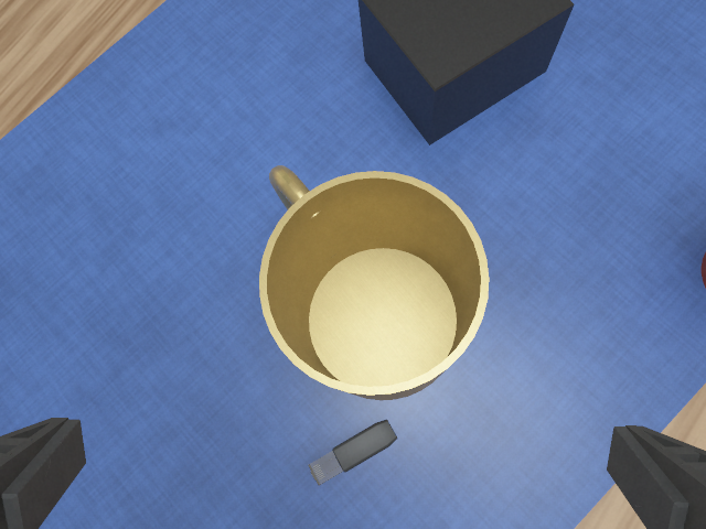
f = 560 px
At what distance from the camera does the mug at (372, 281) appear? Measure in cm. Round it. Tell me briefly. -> The depth is 32 centimeters.
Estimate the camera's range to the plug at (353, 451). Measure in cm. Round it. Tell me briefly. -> 29 centimeters from the camera.
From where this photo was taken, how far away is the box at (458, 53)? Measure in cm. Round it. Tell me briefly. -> It's about 29 centimeters away.
